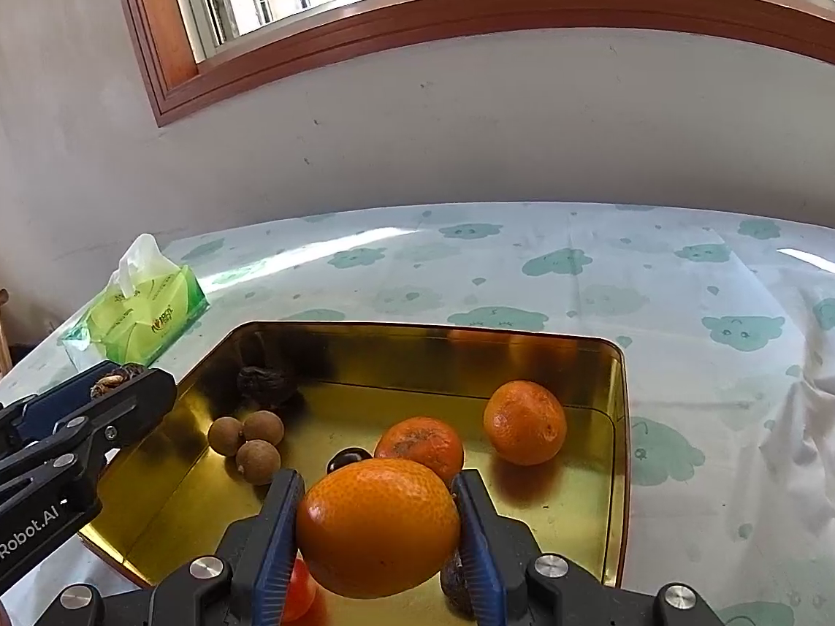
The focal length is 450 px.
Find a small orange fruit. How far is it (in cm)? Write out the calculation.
Location: (425, 442)
Endpoints: (387, 430), (463, 459)
Size in pixels = √((463 − 387)² + (459 − 430)²) = 81 px
Real size ≈ 3.8 cm
Depth = focal length × real size / size in pixels = 450 × 3.8 / 81 = 21.1 cm
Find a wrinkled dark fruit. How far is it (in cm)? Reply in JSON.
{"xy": [454, 586], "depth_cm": 15.8}
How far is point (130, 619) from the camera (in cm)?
6.4
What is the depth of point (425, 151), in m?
0.614
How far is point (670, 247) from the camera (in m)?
0.355
